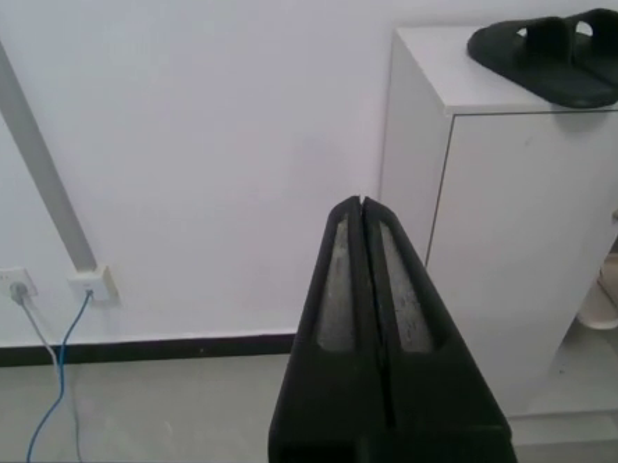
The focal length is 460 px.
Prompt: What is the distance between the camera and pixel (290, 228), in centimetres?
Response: around 93.6cm

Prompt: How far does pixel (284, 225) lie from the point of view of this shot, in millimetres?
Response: around 931mm

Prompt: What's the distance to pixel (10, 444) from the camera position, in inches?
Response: around 39.7in

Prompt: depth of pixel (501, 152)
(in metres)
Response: around 0.502m

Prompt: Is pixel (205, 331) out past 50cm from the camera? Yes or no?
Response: yes

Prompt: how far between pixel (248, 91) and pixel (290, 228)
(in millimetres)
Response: around 298mm

